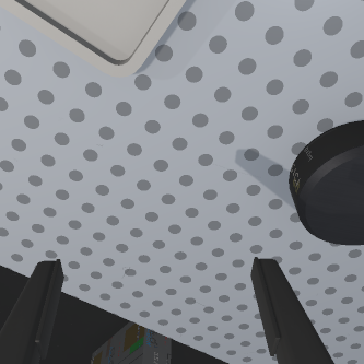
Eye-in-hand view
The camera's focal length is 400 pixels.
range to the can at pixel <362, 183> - 10in
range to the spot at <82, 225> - 13in
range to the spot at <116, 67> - 9in
